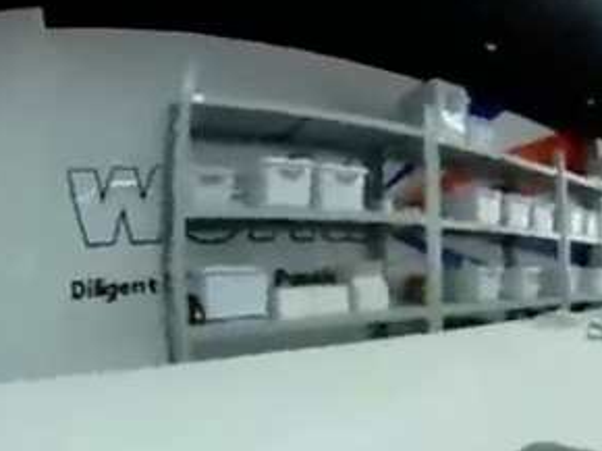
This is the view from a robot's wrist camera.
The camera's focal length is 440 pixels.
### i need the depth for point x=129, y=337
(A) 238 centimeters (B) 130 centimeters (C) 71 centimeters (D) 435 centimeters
(A)

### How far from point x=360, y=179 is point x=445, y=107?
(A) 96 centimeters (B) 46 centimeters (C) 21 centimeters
(A)

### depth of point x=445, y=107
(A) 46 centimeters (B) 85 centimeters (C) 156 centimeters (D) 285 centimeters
(D)

